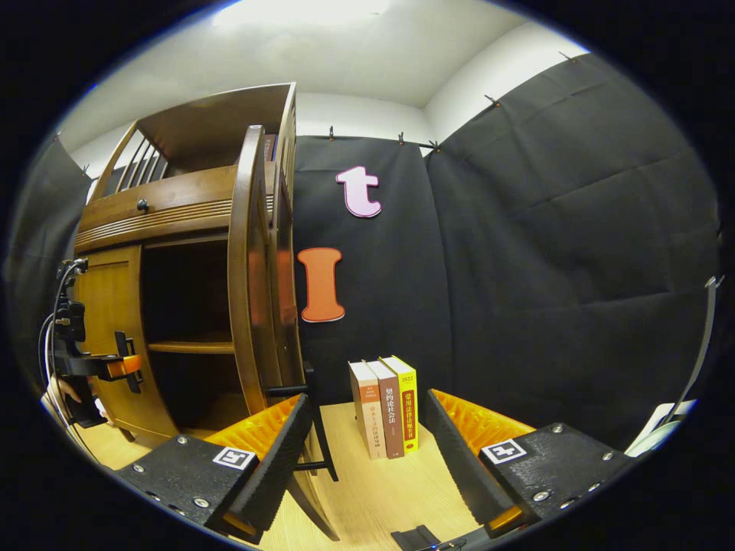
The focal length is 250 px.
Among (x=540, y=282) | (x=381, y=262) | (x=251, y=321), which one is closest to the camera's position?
(x=251, y=321)

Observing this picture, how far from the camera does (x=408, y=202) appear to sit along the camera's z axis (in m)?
1.166

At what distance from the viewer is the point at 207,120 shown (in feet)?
1.908

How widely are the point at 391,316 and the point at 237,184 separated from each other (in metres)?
0.956

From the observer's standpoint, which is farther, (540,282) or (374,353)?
(374,353)

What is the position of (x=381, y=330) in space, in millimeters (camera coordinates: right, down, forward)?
(60, 266, 1009)

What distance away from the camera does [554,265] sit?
2.041 feet

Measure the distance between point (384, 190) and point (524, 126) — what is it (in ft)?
2.509

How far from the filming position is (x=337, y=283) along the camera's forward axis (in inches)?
39.75

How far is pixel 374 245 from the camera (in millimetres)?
1077

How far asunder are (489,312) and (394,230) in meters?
0.588

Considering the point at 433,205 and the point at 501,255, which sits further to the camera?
the point at 433,205

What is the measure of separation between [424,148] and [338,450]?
1.765m

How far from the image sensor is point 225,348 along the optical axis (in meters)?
0.378

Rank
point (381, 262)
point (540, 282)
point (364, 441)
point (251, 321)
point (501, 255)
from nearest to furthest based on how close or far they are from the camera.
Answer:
point (251, 321), point (364, 441), point (540, 282), point (501, 255), point (381, 262)

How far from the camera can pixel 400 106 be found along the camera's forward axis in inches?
85.73

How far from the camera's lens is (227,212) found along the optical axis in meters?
0.375

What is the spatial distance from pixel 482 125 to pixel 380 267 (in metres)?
0.955

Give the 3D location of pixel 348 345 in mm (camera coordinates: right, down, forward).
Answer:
(-77, 328, 972)

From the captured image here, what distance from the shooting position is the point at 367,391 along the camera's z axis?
450 millimetres

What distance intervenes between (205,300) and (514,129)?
1394 millimetres

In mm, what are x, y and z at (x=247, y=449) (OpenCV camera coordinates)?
(-52, 86, 71)

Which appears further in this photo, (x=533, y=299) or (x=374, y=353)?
(x=374, y=353)
